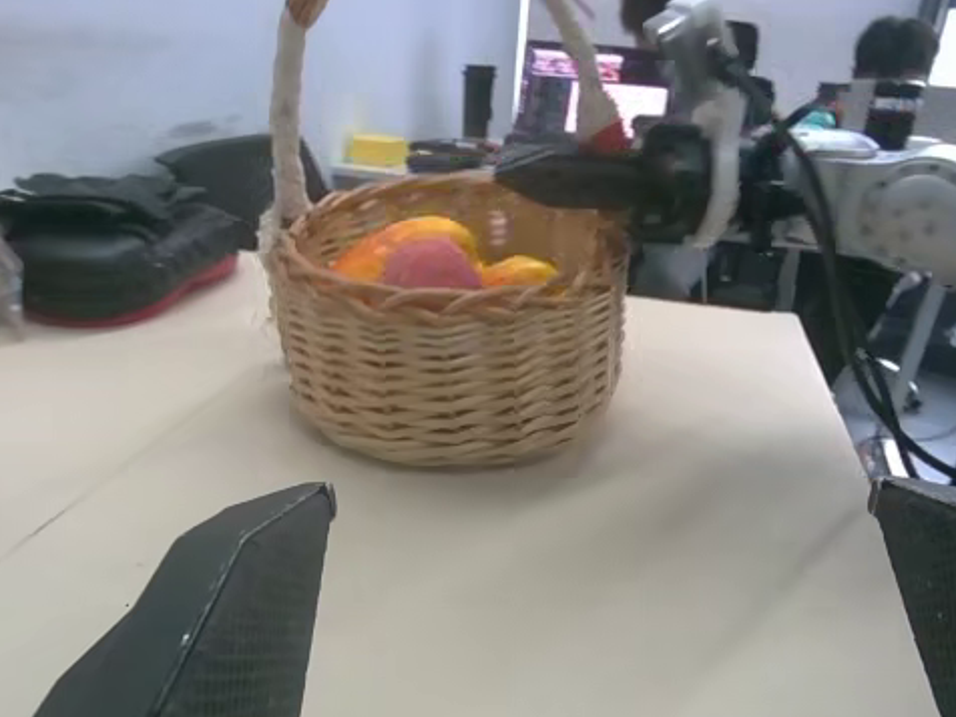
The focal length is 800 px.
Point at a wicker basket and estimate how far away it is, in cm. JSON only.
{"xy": [489, 376], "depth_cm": 37.1}
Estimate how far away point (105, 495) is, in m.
0.36
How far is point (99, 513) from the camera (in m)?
0.35
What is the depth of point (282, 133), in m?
0.38
